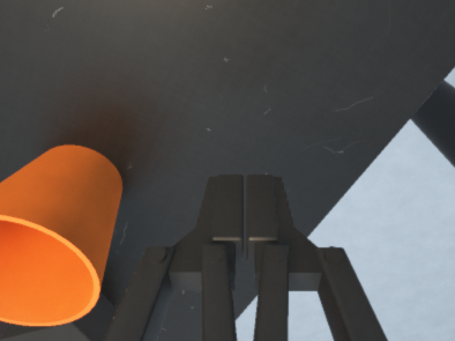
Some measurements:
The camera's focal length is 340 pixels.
the box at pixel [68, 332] left/right of gripper = Left.
the cup forward offset from fingertips along the gripper's pointing direction = 1.5 inches.
the cup horizontal offset from tool tip = 5.3 inches left.
gripper advance to level with the box = 1.3 inches.
